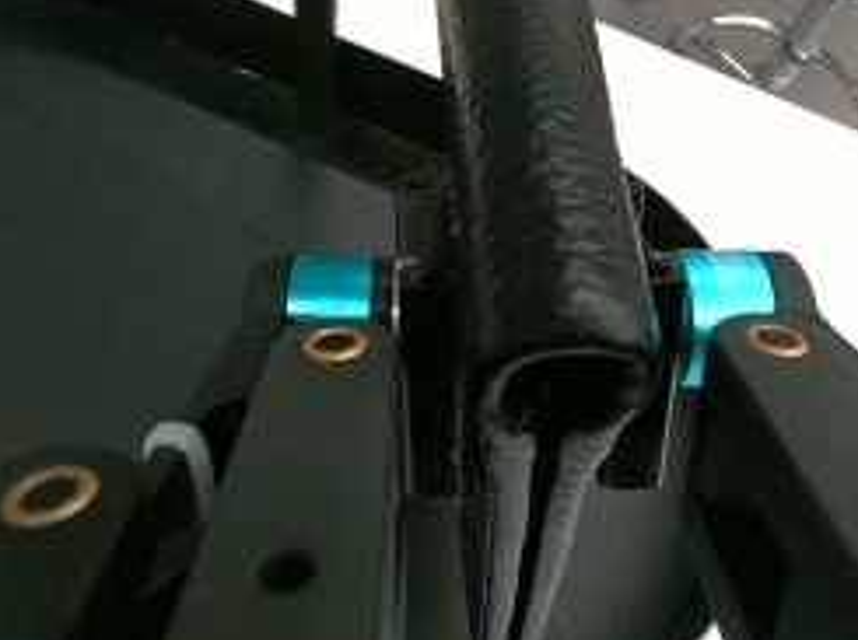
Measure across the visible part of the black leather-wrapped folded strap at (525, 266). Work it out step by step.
Physical size ≈ 1.9 cm
Endpoints: (460, 270), (645, 260)
Size in the image = √((645 - 460)² + (270 - 260)²) = 185 px
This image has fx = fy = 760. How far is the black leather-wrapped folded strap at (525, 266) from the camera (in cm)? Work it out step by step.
Distance = focal length · physical size / size in the image = 760 · 1.9 / 185 = 7.8 cm
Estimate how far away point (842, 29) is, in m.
1.437
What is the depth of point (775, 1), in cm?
144.6
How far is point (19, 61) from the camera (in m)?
0.221
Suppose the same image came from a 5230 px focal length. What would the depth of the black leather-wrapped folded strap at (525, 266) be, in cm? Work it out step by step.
Distance = focal length · physical size / size in the image = 5230 · 1.9 / 185 = 53.7 cm
